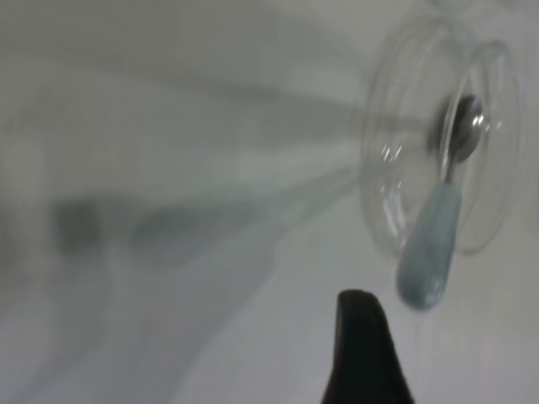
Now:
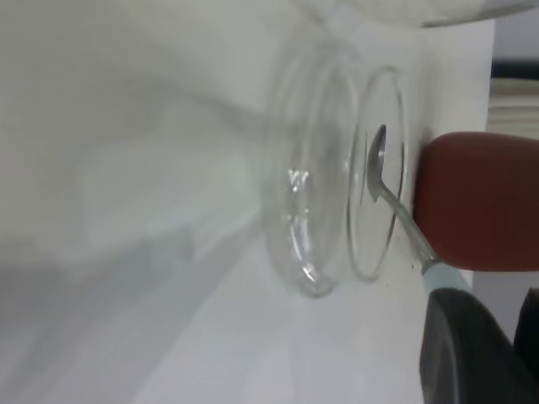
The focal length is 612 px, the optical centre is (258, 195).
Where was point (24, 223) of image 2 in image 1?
[206, 185]
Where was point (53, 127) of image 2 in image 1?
[226, 120]
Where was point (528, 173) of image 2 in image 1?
out of view
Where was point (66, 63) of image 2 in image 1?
[236, 75]
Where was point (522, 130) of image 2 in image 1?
out of view
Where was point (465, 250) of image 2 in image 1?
out of view
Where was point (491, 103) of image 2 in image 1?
out of view
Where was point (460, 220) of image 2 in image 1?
out of view
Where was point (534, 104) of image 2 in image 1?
out of view
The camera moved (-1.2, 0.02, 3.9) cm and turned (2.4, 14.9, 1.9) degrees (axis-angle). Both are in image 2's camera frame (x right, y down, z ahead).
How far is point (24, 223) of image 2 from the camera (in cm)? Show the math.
Same point in image 1: (206, 185)
Lens distortion: small
With the camera's turn undone = (206, 185) rotated by (-2.4, -14.9, -1.9) degrees = (38, 216)
Disparity in x = 38 − 24 = 14 px
Pixels from centre = 38 − 258 = -220 px
Depth = (focal length × move right − pixels from centre × move ahead) / disparity = (612 × (-1.2) − (-220) × 3.9) / 14 = (-734.4 − (-858)) / 14 = 123.6 / 14 = 8.8 cm
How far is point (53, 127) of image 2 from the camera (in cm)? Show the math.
Same point in image 1: (226, 120)
Lens distortion: small
With the camera's turn undone = (226, 120) rotated by (-2.4, -14.9, -1.9) degrees = (59, 147)
Disparity in y = 147 − 127 = 20 px
Pixels from centre = 147 − 195 = -48 px
Depth = (focal length × move down − pixels from centre × move ahead) / disparity = (612 × 0.02 − (-48) × 3.9) / 20 = (12.24 − (-187.2)) / 20 = 199.44 / 20 = 10.0 cm
